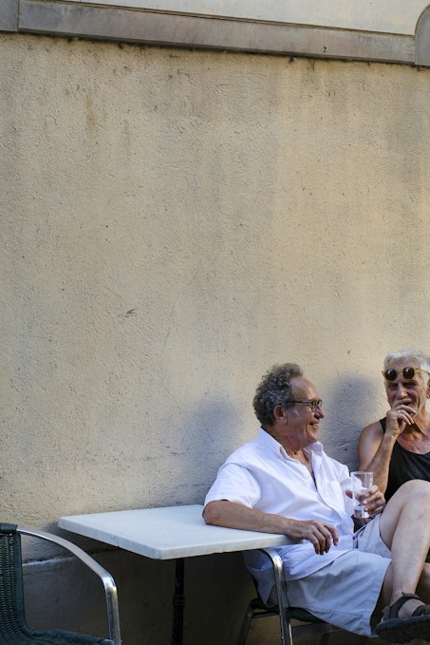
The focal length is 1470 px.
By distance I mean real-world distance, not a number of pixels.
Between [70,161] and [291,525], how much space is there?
1564mm

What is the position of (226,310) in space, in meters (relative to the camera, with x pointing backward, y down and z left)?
(-5.93, -0.05, -0.05)

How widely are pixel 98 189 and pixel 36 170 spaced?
271 millimetres

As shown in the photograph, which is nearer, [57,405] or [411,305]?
[57,405]

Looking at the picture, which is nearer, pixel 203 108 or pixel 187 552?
pixel 187 552

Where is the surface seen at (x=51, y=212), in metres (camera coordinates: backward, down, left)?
(-5.44, -0.41, 0.60)

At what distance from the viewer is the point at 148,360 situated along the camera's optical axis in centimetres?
572

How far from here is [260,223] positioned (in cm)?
602

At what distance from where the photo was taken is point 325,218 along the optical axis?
6.23 metres

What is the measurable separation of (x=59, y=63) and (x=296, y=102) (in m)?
1.14

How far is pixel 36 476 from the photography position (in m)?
5.43

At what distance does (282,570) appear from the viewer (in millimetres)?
5284

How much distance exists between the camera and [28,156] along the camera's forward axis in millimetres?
5371

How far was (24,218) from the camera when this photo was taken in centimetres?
537

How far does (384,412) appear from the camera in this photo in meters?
6.45

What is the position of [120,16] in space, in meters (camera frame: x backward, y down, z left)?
(-5.56, -1.16, 0.36)

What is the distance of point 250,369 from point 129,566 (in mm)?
951

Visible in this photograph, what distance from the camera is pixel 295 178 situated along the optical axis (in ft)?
20.1

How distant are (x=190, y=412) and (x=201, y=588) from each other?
69 centimetres

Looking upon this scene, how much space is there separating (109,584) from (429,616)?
3.54 ft
